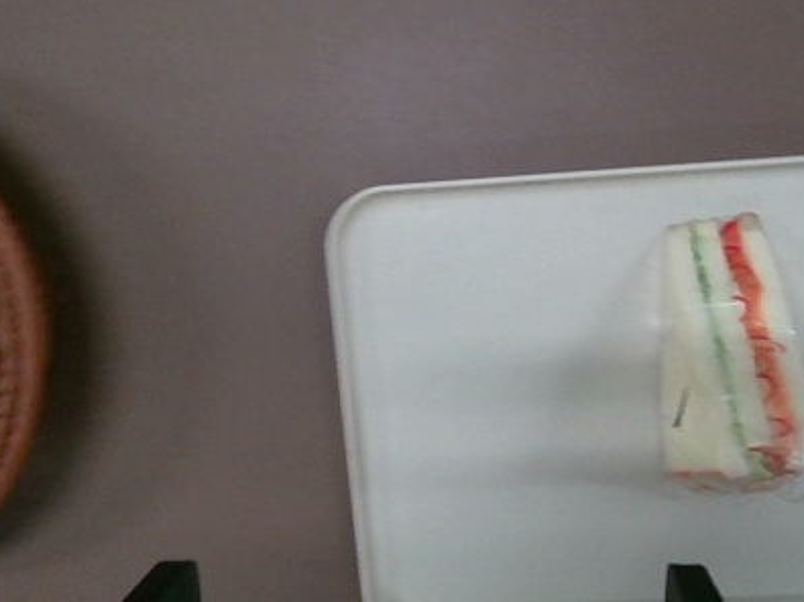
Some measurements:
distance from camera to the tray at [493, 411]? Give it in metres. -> 0.443 metres
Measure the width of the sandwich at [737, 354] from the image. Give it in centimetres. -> 6.9 centimetres
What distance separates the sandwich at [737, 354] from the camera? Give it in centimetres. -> 37.6 centimetres
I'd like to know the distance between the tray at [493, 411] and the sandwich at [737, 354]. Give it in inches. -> 5.5 inches
